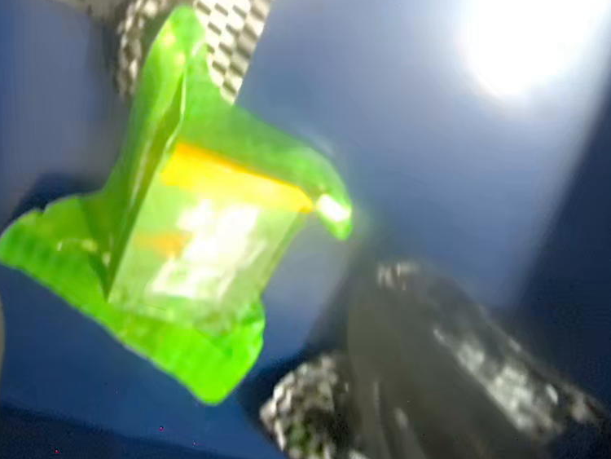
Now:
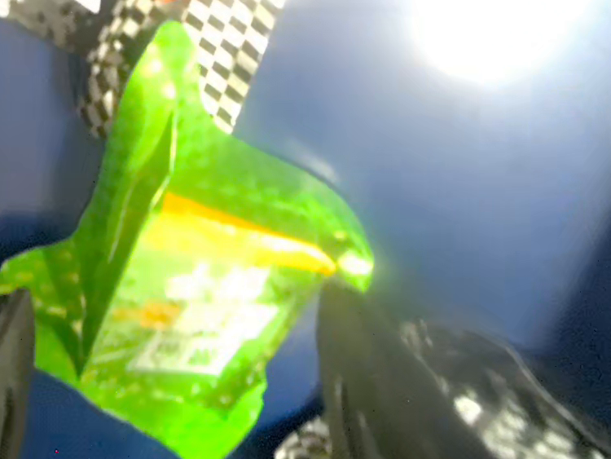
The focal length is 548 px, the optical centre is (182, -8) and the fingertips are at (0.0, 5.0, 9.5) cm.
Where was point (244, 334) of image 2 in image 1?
[240, 264]
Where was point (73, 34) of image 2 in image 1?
[106, 11]
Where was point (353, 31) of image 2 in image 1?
[336, 19]
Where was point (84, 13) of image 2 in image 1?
out of view
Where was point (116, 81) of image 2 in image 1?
[140, 51]
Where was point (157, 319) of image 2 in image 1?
[170, 247]
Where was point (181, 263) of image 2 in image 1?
[188, 198]
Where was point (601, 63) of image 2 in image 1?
[550, 55]
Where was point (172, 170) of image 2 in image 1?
[181, 122]
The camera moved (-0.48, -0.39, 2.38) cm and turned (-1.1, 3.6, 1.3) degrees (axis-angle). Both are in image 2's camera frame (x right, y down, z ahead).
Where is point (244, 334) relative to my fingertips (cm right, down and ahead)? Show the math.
Same point in image 1: (240, 264)
Lens distortion: small
Without the rotation = (240, 264) rotated by (1.1, -3.6, -1.3) degrees = (211, 249)
Parallax in y = 249 - 334 = -85 px
Pixels from centre = 249 - (-8) = 257 px
Depth = (focal length * move down - pixels from centre * move ahead) / parallax = (548 * (-0.39) - 257 * 2.38) / (-85) = (-213.72 - 611.66) / (-85) = -825.38 / (-85) = 9.7 cm
Right of the camera ≈ 1.1 cm
Down from the camera ≈ 5.7 cm
Offset = (right, down, depth) - fingertips = (1.1, 5.7, 9.7) - (0.0, 5.0, 9.5) = (1.1, 0.7, 0.2) cm
If I closed now, would that point be between the fingertips? yes
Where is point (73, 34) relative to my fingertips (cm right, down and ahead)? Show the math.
Same point in image 1: (106, 11)
Lens distortion: small
Without the rotation = (106, 11) rotated by (1.1, -3.6, -1.3) degrees = (71, 3)
Parallax in y = 3 - 34 = -31 px
Pixels from centre = 3 - (-8) = 11 px
Depth = (focal length * move down - pixels from centre * move ahead) / parallax = (548 * (-0.39) - 11 * 2.38) / (-31) = (-213.72 - 26.18) / (-31) = -239.9 / (-31) = 7.7 cm
Right of the camera = (x - centre x) * depth / focal length = (73 - 182) * 7.7 / 548 = -1.5 cm
Down from the camera = (y - centre y) * depth / focal length = (34 - (-8)) * 7.7 / 548 = 0.6 cm
Offset = (right, down, depth) - fingertips = (-1.5, 0.6, 7.7) - (0.0, 5.0, 9.5) = (-1.5, -4.4, -1.8) cm
If I closed now, would that point be between the fingertips? no
